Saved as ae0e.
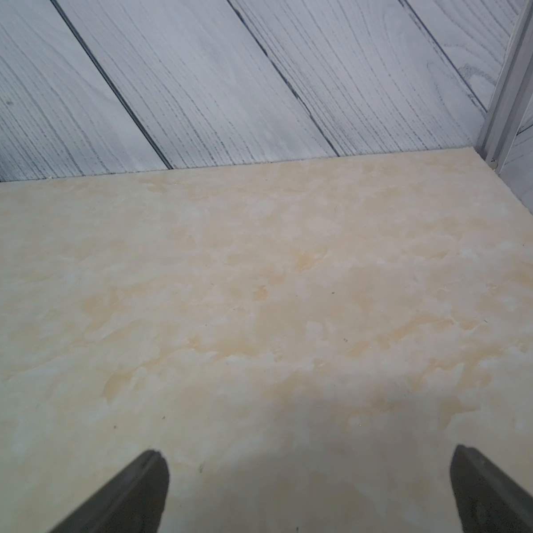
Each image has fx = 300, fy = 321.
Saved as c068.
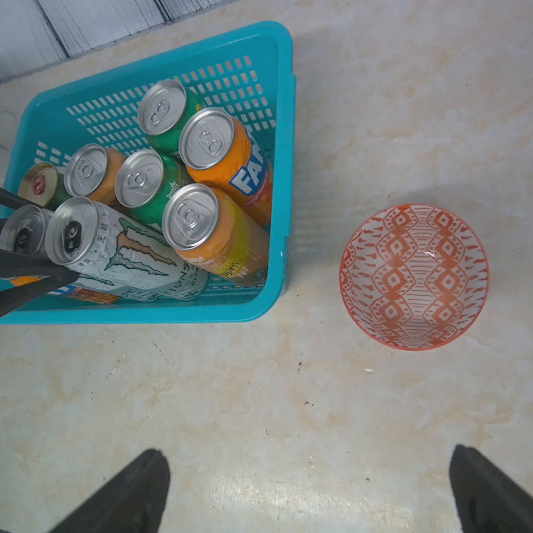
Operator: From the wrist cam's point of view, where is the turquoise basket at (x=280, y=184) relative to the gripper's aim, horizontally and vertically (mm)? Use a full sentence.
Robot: Pointing the fingers straight at the turquoise basket at (x=280, y=184) calls for a shift of 26 mm left and 47 mm up.
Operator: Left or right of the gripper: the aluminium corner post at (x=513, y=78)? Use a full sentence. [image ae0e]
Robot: Relative to the gripper, the aluminium corner post at (x=513, y=78) is on the right.
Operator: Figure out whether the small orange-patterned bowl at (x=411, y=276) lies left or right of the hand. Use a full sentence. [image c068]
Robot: The side of the gripper that the small orange-patterned bowl at (x=411, y=276) is on is the right.
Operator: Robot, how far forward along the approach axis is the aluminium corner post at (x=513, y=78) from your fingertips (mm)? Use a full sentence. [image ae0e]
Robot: The remaining forward travel before the fingers are even with the aluminium corner post at (x=513, y=78) is 340 mm.
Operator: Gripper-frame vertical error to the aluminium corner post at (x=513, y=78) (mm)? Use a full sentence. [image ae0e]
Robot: In the eye-in-hand camera, the up/down gap between the gripper's aim and the aluminium corner post at (x=513, y=78) is 130 mm up.
